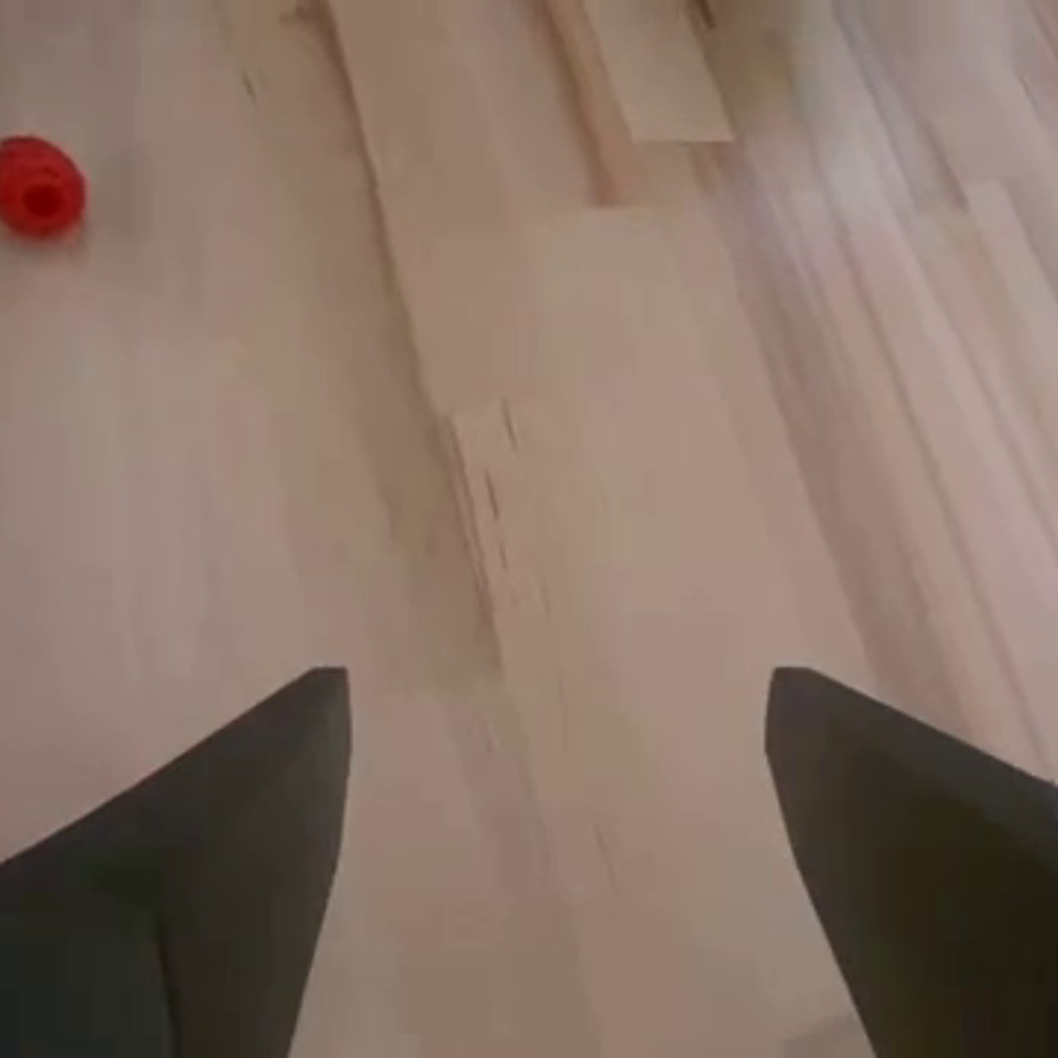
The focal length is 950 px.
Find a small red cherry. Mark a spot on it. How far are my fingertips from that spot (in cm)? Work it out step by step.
Where the fingertips would meet: at (575, 694), depth ~ 10.9 cm
Small red cherry: at (30, 180), depth ~ 23.1 cm
Forward = object depth - fingertip depth = 23.1 - 10.9 = 12.2 cm
Right of the fingertips ~ -12.1 cm
Down from the fingertips ~ -10.5 cm
Straight-line distance = sqrt(forward**2 + right**2 + down**2) = sqrt(12.2**2 + (-12.1)**2 + (-10.5)**2) = 20.1 cm
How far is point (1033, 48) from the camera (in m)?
0.41
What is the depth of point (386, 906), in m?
0.22
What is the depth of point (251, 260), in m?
0.26
